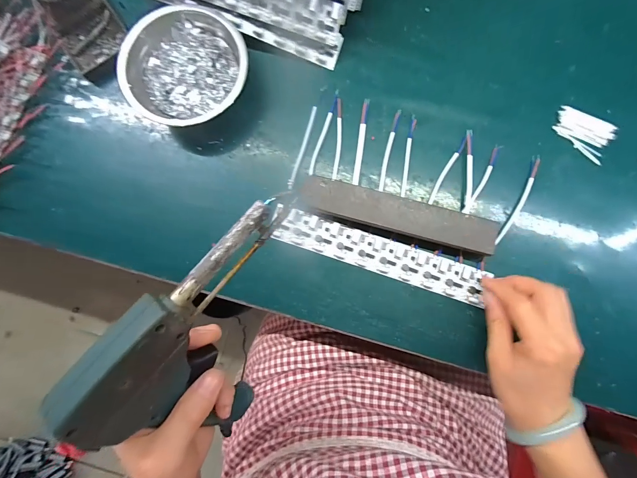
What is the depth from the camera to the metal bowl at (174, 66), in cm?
33.2
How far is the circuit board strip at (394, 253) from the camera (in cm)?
33.1
